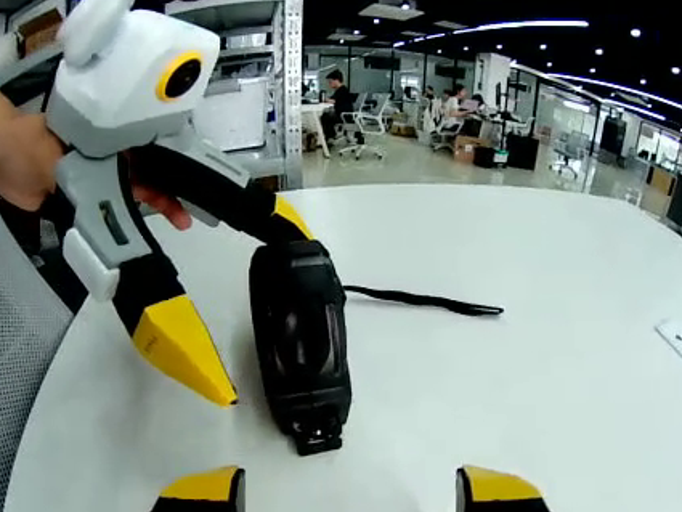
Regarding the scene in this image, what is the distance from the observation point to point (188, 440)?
15.9 centimetres

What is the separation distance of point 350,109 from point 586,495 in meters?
5.050

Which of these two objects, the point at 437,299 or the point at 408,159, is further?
the point at 408,159

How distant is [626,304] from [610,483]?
239 millimetres

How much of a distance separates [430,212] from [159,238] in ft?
1.214

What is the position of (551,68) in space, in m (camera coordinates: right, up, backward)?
(3.755, 3.687, -4.727)

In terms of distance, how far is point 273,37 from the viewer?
1.244 m

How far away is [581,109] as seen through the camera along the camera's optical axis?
14.573 ft

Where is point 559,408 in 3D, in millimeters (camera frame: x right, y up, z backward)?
(143, -94, -172)

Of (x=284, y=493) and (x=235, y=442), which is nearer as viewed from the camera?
(x=284, y=493)

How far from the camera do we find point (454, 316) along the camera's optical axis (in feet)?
0.850

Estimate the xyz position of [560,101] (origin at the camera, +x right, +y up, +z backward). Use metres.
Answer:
(3.700, 2.860, -4.577)

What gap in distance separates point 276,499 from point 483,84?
21.253 feet

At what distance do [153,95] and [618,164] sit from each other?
6.573 meters

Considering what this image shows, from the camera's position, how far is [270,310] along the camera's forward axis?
15.4 cm

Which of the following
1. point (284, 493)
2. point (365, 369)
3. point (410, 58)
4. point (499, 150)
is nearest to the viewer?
point (284, 493)

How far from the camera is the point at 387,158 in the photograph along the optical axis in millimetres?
4375

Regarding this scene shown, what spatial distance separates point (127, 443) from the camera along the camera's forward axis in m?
0.151

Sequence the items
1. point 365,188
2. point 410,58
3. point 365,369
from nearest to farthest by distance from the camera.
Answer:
point 365,369, point 365,188, point 410,58

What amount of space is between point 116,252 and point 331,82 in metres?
5.462

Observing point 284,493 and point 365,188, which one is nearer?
point 284,493

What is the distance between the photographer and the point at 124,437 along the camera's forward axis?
15.4 cm

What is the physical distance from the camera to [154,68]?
11.6cm
